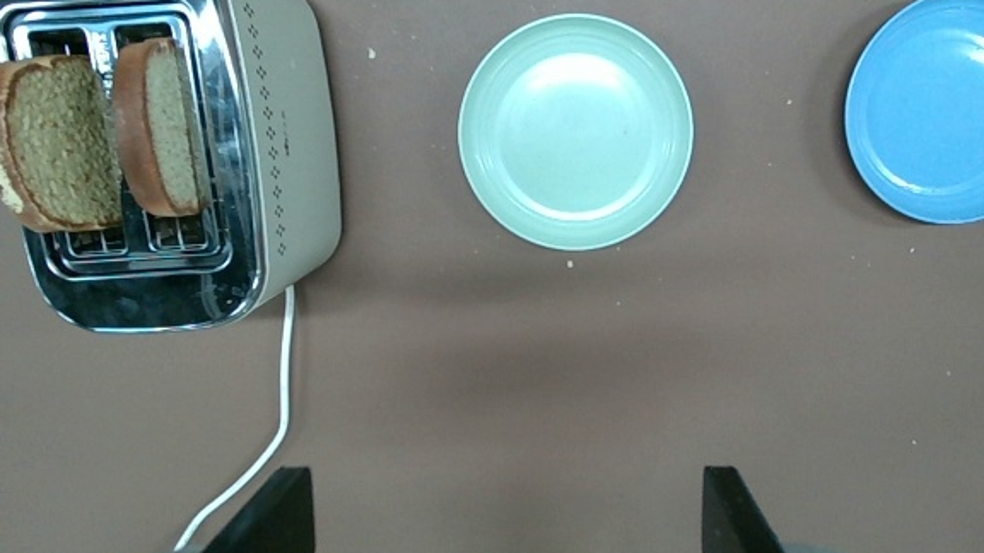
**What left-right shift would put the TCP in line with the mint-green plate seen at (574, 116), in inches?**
right 1.1 in

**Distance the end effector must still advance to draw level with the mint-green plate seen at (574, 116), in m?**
0.424 m

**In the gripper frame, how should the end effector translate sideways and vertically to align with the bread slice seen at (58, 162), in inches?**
left 11.3 in and up 3.2 in

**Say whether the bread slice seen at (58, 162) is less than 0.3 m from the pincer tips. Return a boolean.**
false

